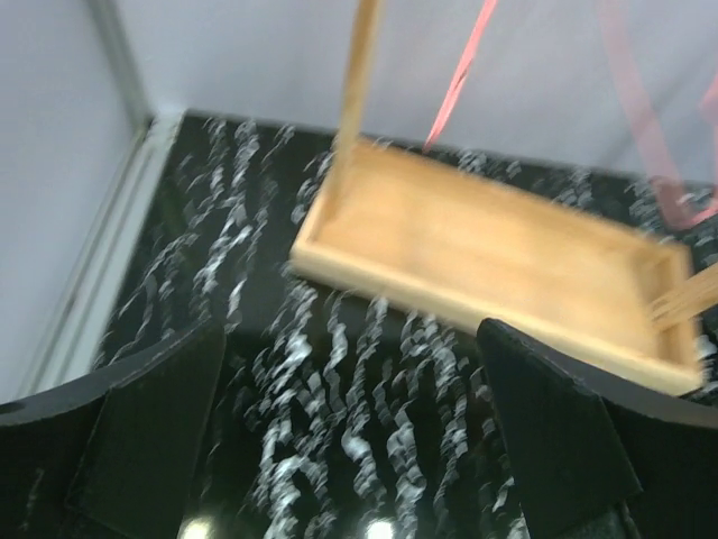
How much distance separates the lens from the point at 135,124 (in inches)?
28.80

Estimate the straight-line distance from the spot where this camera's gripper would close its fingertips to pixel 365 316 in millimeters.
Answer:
452

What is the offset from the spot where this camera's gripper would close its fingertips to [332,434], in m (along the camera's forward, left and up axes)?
(0.364, 0.031, -0.169)

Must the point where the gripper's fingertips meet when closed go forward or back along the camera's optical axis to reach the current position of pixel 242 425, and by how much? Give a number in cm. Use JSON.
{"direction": "forward", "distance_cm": 35.4}

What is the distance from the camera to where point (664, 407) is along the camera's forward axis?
3.08 inches

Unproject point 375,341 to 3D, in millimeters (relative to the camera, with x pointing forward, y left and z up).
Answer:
(582, -19, -91)

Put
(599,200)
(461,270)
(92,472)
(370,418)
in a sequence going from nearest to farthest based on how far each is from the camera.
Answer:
(92,472) < (370,418) < (461,270) < (599,200)

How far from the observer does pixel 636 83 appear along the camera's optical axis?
67.4cm

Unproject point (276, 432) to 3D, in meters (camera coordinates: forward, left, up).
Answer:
(0.505, 0.097, -0.184)

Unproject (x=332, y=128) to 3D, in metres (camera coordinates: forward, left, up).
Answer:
(0.773, 0.050, 0.257)

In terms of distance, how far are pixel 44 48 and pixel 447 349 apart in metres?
0.605

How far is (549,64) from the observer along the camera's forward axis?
65.1 cm

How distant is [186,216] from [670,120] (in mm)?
804

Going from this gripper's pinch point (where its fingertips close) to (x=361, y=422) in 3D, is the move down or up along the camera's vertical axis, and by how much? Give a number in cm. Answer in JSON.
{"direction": "down", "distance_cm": 16.0}

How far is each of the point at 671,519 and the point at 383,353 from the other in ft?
1.698

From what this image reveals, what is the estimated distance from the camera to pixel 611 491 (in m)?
0.073

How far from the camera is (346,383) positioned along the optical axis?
547 mm

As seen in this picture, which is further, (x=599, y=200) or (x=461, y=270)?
(x=599, y=200)

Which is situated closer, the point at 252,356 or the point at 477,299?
the point at 252,356

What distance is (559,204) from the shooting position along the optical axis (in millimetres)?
770

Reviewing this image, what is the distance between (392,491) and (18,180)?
21.28 inches

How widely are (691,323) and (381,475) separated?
0.484 meters

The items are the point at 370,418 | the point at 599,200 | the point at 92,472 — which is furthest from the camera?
the point at 599,200

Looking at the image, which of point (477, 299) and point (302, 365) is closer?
point (302, 365)

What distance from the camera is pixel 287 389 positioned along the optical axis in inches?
20.96

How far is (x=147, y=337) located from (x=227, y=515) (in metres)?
0.230

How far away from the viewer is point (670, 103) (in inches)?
27.73
